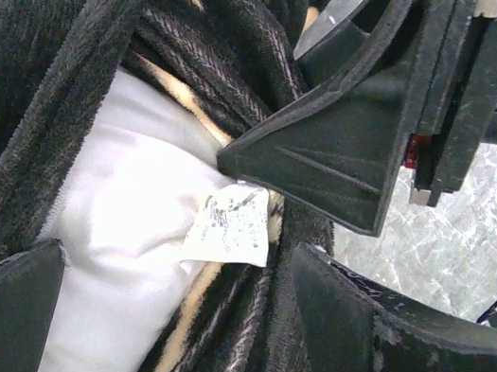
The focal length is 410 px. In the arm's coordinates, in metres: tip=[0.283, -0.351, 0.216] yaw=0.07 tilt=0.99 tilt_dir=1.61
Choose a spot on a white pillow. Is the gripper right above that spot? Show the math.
White pillow: pixel (144, 177)
Spot straight below the gripper: (174, 246)
Gap right in the image ≈ -0.013 m
Gap up in the image ≈ 0.029 m
Image right, in the arm's axes = (cos(yaw), sin(yaw)) = (cos(0.07), sin(0.07)) = (0.998, 0.070)
Image up, in the arm's axes = (-sin(yaw), cos(yaw)) = (-0.070, 0.998)
Move = gap right × image right + gap up × image up = -0.013 × (0.998, 0.070) + 0.029 × (-0.070, 0.998) = (-0.015, 0.028) m
Target = tip + move = (0.283, -0.351) + (-0.015, 0.028) = (0.268, -0.323) m
Distance to move = √((-0.015)² + 0.028²) = 0.032 m
Lined up (within 0.02 m)? 0.032 ≥ 0.02, so no
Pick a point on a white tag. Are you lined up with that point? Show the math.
White tag: pixel (227, 235)
Spot straight below the gripper: (174, 246)
Gap right in the image ≈ 0.023 m
Gap up in the image ≈ 0.004 m
Image right, in the arm's axes = (cos(yaw), sin(yaw)) = (cos(0.07), sin(0.07)) = (0.998, 0.070)
Image up, in the arm's axes = (-sin(yaw), cos(yaw)) = (-0.070, 0.998)
Move = gap right × image right + gap up × image up = 0.023 × (0.998, 0.070) + 0.004 × (-0.070, 0.998) = (0.023, 0.006) m
Target = tip + move = (0.283, -0.351) + (0.023, 0.006) = (0.306, -0.345) m
Distance to move = √(0.023² + 0.006²) = 0.024 m
Lined up (within 0.02 m)? 0.024 ≥ 0.02, so no
